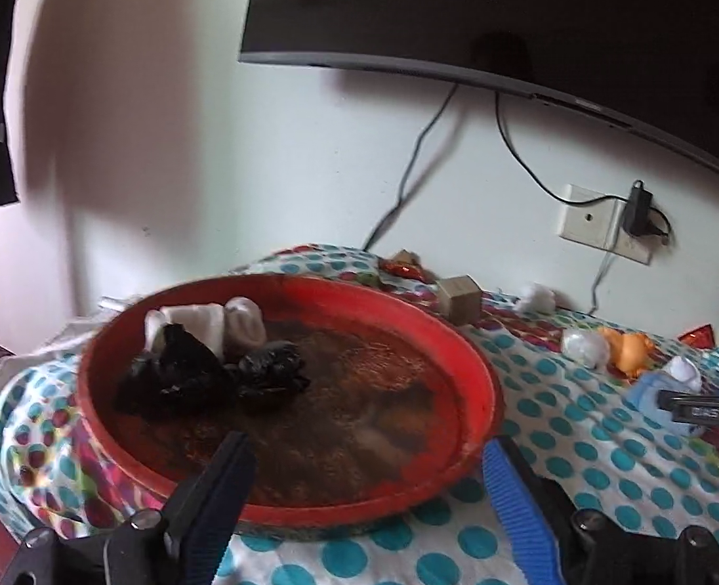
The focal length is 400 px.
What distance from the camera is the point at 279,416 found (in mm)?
283

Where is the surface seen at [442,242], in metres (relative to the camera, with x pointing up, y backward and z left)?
(0.080, -0.628, -0.131)

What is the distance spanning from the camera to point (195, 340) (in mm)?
252

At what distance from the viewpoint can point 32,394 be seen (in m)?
0.377

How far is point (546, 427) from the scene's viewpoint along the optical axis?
311mm

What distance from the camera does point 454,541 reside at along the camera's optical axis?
0.641 ft

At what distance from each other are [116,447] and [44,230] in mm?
971

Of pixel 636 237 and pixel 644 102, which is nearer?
pixel 644 102

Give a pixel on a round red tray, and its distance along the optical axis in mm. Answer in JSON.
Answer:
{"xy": [441, 328], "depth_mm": 388}

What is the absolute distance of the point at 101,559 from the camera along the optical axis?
58 mm

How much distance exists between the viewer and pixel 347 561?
17.7cm

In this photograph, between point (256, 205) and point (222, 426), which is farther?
point (256, 205)

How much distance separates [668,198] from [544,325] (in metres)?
0.323

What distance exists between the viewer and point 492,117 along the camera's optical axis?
1.797 feet

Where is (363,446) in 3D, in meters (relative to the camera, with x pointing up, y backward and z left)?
(-0.106, -0.266, -0.002)

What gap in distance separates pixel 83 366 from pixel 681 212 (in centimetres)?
81.0

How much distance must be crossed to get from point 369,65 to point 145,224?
1.767ft
